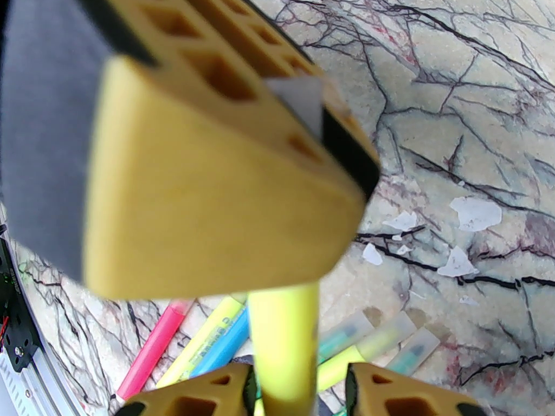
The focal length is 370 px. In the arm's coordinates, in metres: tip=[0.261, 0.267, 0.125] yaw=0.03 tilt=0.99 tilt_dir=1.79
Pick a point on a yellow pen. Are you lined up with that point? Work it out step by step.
Yellow pen: at (286, 350)
Where the gripper would land if lowered straight down: (310, 351)
Error right in the image ≈ 0.000 m
Error up in the image ≈ 0.001 m
Image right, in the arm's axes = (cos(yaw), sin(yaw)) = (cos(0.03), sin(0.03)) = (1.000, 0.030)
Image up, in the arm's axes = (-sin(yaw), cos(yaw)) = (-0.030, 1.000)
Move = error right × image right + error up × image up = 0.000 × (1.000, 0.030) + 0.001 × (-0.030, 1.000) = (0.000, 0.001) m
New position = tip + move = (0.261, 0.267) + (0.000, 0.001) = (0.261, 0.268) m
Distance to move = √(0.000² + 0.001²) = 0.001 m
Lined up (within 0.02 m)? 0.001 < 0.02, so yes
